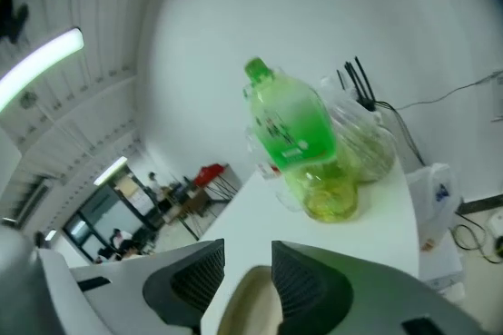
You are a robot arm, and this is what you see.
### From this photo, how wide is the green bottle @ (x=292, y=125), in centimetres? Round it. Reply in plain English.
The true width of the green bottle @ (x=292, y=125) is 10 centimetres.

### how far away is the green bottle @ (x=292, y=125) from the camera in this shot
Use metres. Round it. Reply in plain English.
The depth of the green bottle @ (x=292, y=125) is 0.16 metres.

